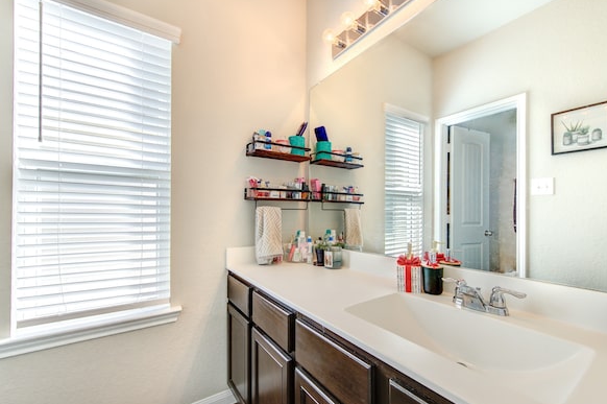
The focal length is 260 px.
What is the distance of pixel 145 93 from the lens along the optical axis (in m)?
1.32

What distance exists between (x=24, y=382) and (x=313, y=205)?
5.28ft

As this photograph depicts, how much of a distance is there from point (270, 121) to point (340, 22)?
2.38 feet

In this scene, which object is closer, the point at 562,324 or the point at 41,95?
the point at 562,324

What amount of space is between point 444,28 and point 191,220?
4.93 ft

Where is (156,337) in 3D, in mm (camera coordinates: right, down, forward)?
(-760, 705, 1308)

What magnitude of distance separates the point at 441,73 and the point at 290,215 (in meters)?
1.14

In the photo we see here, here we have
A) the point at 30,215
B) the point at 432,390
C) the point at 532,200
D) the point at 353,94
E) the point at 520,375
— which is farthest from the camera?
the point at 353,94

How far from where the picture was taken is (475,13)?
3.25 ft

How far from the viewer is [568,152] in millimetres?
764

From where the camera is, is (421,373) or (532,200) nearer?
(421,373)

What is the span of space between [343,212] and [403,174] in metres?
0.46

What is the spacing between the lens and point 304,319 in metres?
0.87

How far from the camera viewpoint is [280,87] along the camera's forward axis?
1.78 meters

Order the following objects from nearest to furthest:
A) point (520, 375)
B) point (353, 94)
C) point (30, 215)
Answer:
1. point (520, 375)
2. point (30, 215)
3. point (353, 94)

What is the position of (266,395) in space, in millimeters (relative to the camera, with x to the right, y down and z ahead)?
(-155, 809, 1056)

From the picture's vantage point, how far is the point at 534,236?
83cm

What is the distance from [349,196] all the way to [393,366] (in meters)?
1.07

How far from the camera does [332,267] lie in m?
1.48

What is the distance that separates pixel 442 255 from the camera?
3.48ft

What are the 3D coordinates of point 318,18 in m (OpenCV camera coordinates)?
(0.10, -1.26, 1.80)

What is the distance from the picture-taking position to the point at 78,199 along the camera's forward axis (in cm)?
115
